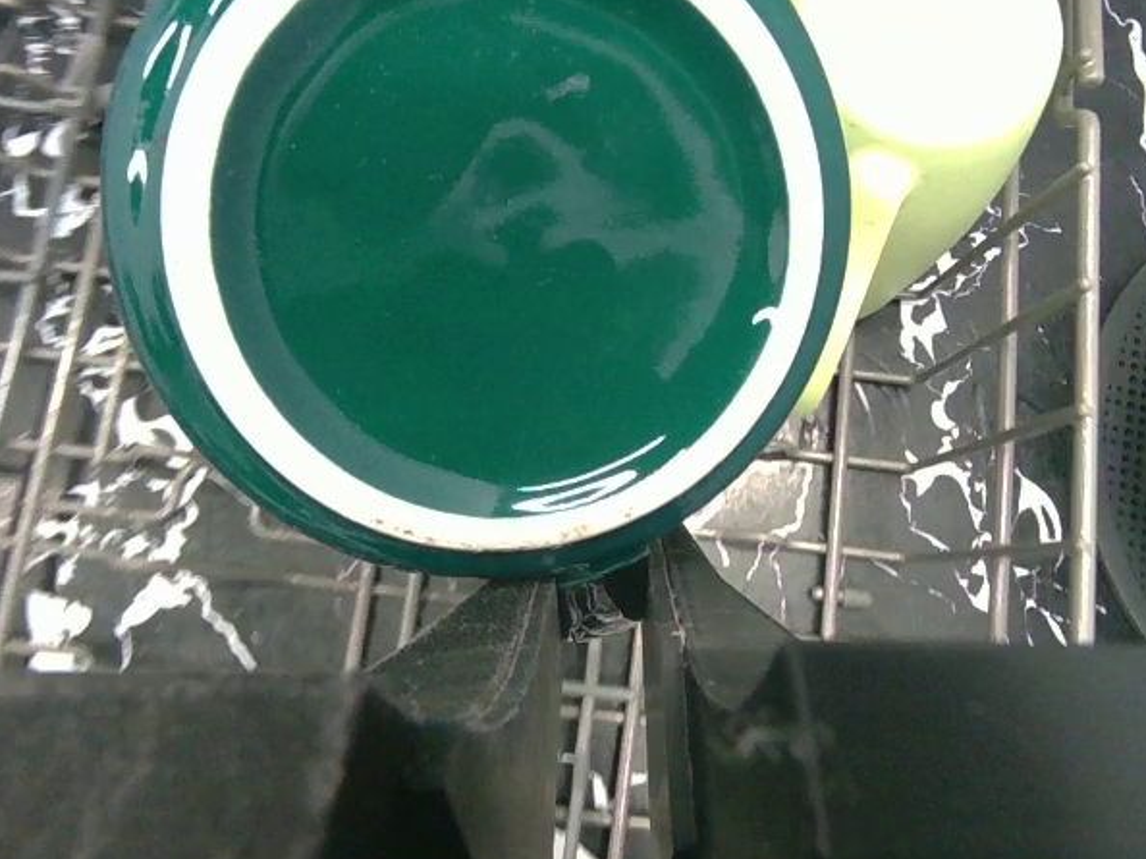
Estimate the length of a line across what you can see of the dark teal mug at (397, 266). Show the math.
Actual span ~ 8.7 cm
Edge pixels: (110, 266), (845, 266)
Span in the image = 845 - 110 = 735 px
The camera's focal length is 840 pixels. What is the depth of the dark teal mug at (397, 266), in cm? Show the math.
Distance = focal length * actual span / span in the image = 840 * 8.7 / 735 = 9.9 cm
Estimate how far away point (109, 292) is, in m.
0.266
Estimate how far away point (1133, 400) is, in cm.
27.8
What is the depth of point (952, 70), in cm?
17.4
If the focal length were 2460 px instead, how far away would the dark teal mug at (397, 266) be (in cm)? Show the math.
Distance = focal length * actual span / span in the image = 2460 * 8.7 / 735 = 29.1 cm
